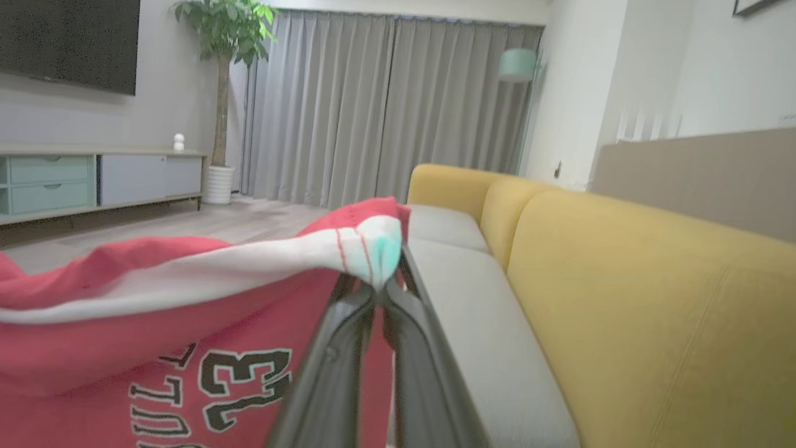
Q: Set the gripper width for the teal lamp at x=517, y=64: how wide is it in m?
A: 0.27
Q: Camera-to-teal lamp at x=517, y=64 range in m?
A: 2.75
